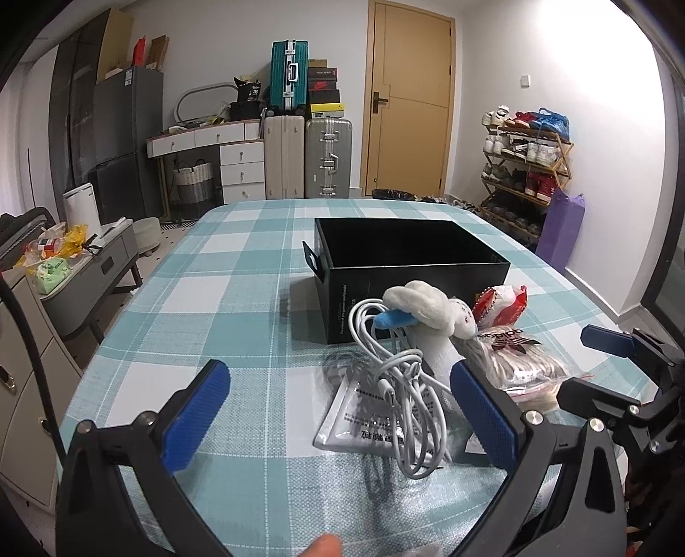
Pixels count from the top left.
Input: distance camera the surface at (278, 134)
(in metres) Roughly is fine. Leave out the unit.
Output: 1.63
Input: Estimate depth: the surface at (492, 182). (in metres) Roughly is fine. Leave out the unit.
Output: 1.51
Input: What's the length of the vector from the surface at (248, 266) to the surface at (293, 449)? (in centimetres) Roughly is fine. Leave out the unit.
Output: 25
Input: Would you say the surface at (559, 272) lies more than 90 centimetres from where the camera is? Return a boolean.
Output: true
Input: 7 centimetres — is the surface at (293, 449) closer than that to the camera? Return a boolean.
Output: false
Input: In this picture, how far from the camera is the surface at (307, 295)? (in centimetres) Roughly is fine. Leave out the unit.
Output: 28
